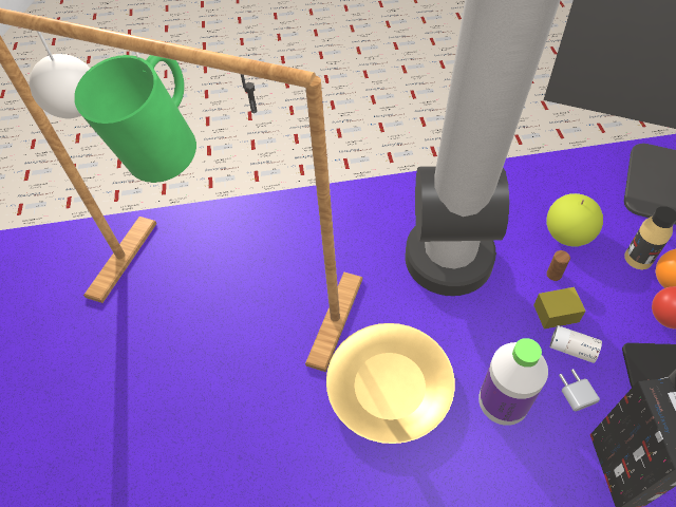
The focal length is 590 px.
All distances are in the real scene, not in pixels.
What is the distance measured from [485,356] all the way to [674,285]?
11.61 inches

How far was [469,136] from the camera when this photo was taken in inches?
24.77

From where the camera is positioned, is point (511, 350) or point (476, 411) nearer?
point (511, 350)

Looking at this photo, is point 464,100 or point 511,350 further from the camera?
point 511,350

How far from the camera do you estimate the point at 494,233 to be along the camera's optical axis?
0.783 metres

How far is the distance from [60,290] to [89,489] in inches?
12.38

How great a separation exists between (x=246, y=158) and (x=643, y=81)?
1716 millimetres

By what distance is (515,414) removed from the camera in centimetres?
73.6

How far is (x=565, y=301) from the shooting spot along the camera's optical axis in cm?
83.3

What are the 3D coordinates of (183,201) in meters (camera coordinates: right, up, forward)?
(-0.579, 0.196, 2.251)

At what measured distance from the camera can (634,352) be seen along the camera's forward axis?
80.9 centimetres

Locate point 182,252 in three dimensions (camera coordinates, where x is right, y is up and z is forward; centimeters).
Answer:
(-24.7, 0.1, 95.4)

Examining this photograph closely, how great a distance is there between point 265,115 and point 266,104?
0.242 ft

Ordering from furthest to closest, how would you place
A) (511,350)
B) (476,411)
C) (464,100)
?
1. (476,411)
2. (511,350)
3. (464,100)

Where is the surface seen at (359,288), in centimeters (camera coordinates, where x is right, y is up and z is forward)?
(3.3, -5.4, 89.9)

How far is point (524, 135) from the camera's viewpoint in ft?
7.819

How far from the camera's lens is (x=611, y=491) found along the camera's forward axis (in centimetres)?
70.9

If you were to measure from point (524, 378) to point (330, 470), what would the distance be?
10.51 inches

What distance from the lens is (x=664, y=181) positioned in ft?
3.237

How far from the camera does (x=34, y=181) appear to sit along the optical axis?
234.3 cm

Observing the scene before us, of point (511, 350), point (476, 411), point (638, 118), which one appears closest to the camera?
point (511, 350)

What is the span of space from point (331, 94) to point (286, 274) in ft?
5.927
